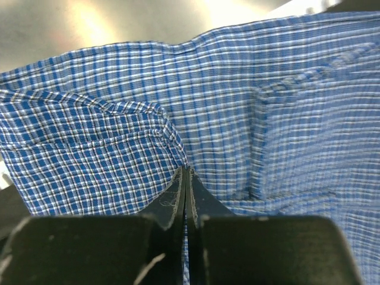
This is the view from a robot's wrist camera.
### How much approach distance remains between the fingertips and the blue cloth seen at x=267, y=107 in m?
0.033 metres

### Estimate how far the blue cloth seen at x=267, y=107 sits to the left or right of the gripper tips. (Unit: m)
right 0.053 metres

